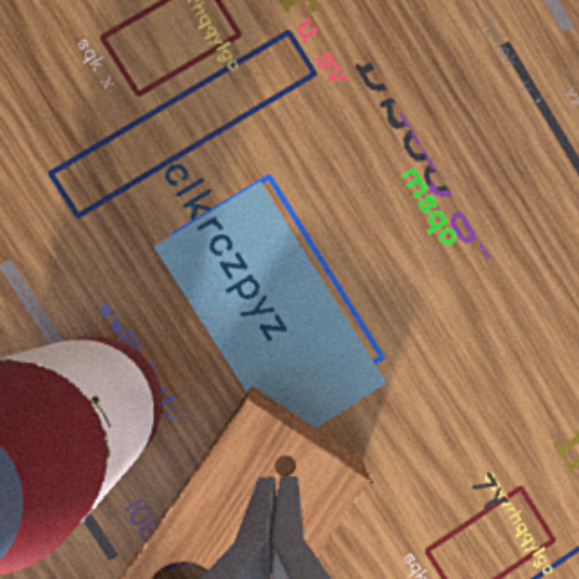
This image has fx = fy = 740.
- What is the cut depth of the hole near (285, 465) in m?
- 0.004 m
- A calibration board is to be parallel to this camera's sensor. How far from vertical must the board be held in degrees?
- 89°
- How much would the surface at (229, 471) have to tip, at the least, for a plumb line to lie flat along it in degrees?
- 90°
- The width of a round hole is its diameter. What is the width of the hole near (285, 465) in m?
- 0.006 m
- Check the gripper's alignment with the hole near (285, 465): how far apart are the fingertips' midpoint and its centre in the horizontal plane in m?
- 0.005 m
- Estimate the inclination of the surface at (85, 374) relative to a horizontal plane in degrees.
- 90°
